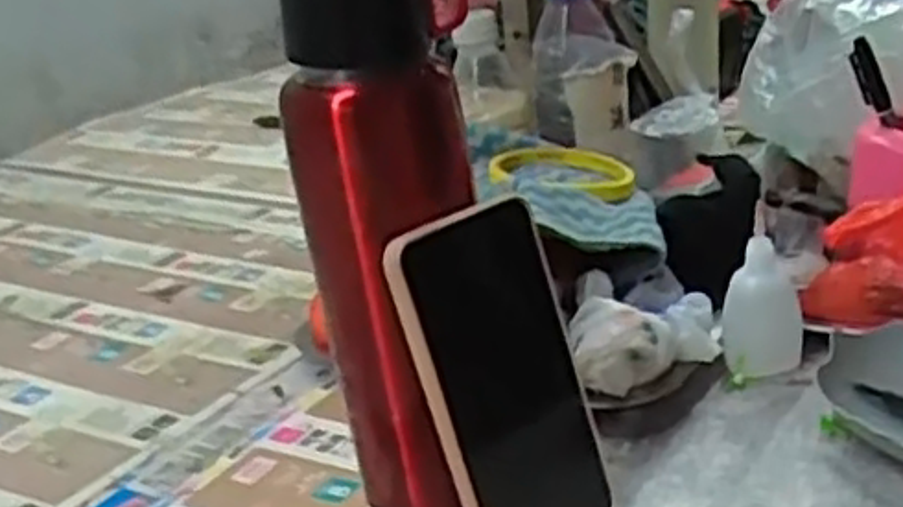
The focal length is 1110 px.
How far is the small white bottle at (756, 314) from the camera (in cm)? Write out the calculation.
Edges: (755, 235), (770, 377)
Actual size ≈ 8.2 cm
Size in pixels = √((770 − 755)² + (377 − 235)²) = 143 px
Depth = focal length × actual size / size in pixels = 1110 × 8.2 / 143 = 63.7 cm
